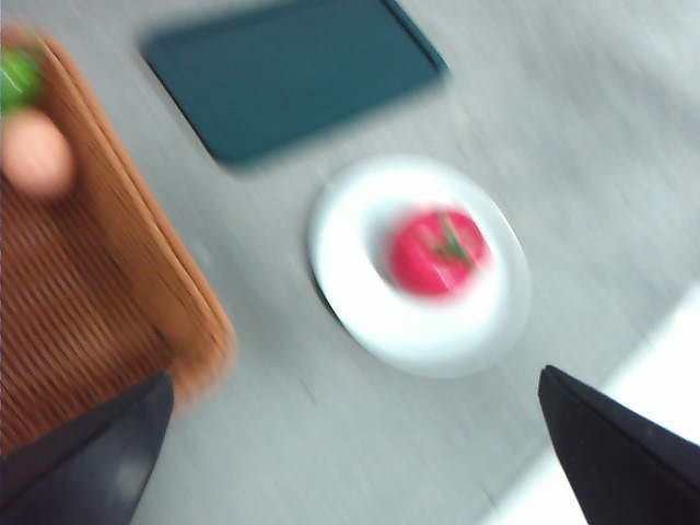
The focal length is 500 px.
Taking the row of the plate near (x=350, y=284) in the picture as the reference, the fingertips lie below it.
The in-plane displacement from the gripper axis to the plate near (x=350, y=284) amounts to 0.7 cm to the left and 8.7 cm down.
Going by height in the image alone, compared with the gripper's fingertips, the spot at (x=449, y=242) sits higher.
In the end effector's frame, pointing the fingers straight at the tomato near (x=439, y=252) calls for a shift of 6.0 cm to the right and 5.2 cm down.
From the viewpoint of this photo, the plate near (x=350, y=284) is 40.3 cm away.
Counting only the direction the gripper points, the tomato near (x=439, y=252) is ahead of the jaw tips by 24.8 cm.
